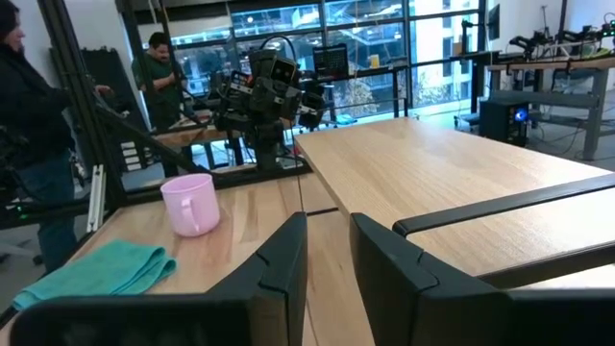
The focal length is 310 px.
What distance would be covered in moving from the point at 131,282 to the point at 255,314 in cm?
45.9

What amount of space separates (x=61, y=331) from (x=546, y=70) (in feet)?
13.728

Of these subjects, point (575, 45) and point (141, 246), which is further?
point (575, 45)

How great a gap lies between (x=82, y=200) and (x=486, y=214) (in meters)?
0.831

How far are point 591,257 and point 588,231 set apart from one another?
0.017m

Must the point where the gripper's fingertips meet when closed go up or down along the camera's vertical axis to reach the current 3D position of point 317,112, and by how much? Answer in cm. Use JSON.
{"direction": "up", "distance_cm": 13.5}

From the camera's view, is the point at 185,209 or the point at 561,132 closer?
the point at 185,209

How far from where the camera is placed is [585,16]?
3.456m

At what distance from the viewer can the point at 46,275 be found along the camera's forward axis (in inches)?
18.71

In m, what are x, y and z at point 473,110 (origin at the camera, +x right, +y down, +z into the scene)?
(2.406, -0.895, 4.481)

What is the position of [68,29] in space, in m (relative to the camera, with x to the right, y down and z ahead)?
(-0.466, -0.280, 0.608)

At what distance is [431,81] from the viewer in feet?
15.395

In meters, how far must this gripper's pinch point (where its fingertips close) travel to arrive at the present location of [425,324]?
0.053

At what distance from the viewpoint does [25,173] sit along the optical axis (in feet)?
2.362

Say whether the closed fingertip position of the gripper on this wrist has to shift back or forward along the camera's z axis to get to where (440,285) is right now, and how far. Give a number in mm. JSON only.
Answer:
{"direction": "back", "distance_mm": 48}

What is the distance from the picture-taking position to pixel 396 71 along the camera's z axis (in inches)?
182.05

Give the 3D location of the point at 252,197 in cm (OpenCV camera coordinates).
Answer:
(-11.7, 5.5, 68.0)

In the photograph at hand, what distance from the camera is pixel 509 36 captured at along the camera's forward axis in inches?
143.77

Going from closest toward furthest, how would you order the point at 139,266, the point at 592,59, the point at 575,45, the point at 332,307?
the point at 332,307 < the point at 139,266 < the point at 592,59 < the point at 575,45

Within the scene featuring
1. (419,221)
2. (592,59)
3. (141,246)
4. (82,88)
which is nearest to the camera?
(419,221)

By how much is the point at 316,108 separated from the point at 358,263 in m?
0.543

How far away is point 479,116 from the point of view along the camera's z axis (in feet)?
11.411

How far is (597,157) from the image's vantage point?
272.1 centimetres

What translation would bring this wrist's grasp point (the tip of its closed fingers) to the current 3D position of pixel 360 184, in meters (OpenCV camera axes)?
(0.037, -0.008, 0.166)

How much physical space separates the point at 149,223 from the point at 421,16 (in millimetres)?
4949

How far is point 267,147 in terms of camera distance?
0.751 m

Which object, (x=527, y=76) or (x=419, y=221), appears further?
(x=527, y=76)
